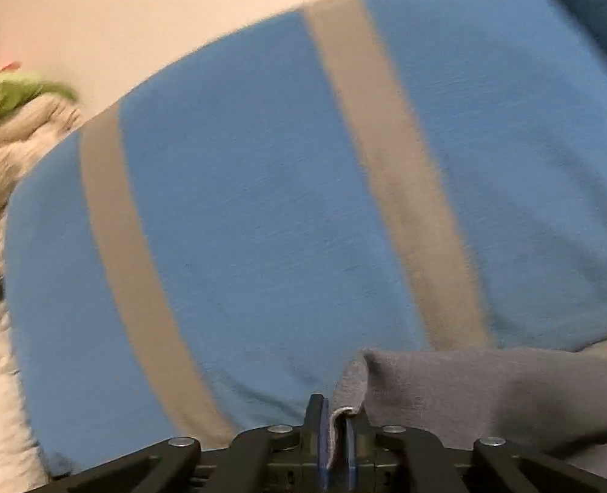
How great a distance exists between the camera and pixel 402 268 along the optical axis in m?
0.28

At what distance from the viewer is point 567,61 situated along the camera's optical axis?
26.1 cm

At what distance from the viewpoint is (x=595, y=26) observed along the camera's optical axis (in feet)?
0.87

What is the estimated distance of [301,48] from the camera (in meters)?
0.30

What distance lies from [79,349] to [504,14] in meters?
0.41

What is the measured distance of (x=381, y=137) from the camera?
0.28 metres

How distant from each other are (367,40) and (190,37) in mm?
485

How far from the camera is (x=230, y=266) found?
29.7cm

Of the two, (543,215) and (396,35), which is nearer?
(543,215)

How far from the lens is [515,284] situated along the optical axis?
261 millimetres

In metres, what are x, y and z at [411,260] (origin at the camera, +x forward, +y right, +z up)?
(0.273, 0.066, -0.008)

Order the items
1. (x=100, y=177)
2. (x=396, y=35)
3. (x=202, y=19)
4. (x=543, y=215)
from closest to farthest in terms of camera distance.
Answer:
(x=543, y=215) → (x=396, y=35) → (x=100, y=177) → (x=202, y=19)

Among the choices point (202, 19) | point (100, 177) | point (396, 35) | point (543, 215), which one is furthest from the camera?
point (202, 19)

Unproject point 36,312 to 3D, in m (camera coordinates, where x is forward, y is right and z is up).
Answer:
(0.336, -0.230, -0.049)

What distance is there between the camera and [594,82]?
25.6 centimetres

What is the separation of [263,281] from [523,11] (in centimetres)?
27.6

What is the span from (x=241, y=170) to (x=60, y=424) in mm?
260

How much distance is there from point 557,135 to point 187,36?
608 millimetres

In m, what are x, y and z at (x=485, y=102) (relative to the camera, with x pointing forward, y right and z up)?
(0.264, 0.114, 0.096)

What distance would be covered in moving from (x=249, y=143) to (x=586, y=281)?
24.0 centimetres

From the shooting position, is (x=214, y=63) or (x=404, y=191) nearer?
(x=404, y=191)

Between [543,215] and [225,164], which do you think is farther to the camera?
[225,164]

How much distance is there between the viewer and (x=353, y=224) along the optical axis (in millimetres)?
280
